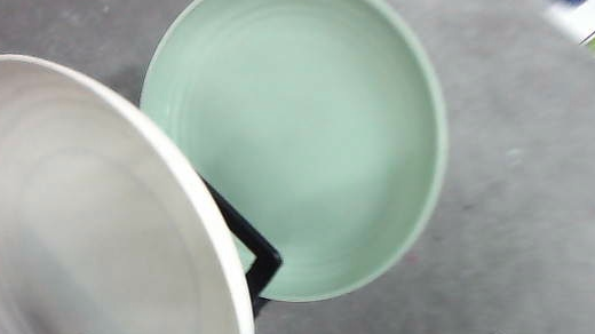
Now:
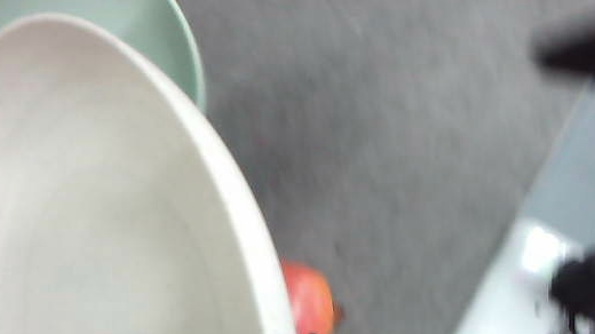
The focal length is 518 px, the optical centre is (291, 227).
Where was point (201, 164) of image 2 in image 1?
moved
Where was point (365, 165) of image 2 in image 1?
[525, 319]
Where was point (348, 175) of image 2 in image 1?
[507, 327]
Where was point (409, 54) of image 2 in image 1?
[569, 203]
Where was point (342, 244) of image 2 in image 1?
out of view
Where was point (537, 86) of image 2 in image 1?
out of view
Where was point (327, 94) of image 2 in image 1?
[486, 226]
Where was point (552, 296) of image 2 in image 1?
out of view
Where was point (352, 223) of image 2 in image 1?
out of view
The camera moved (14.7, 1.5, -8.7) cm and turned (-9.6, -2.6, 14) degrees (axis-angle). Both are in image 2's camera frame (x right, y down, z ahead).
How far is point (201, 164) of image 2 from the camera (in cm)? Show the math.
Match in image 1: it moved, so can't triangulate
Depth by eye ≈ 10.2 cm
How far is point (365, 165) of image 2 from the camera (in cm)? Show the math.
Match in image 1: (525, 319)
Lens distortion: small
Corrected for the turn = (525, 319) rotated by (9.6, 2.6, -14) degrees = (557, 170)
Parallax in x = 557 - 365 = 192 px
Pixels from centre = 557 - 291 = 266 px
Depth = (focal length × move right - pixels from centre × move ahead) / parallax = (518 × 14.7 - 266 × (-8.7)) / 192 = (7614.6 - (-2314.2)) / 192 = 9928.8 / 192 = 51.7 cm
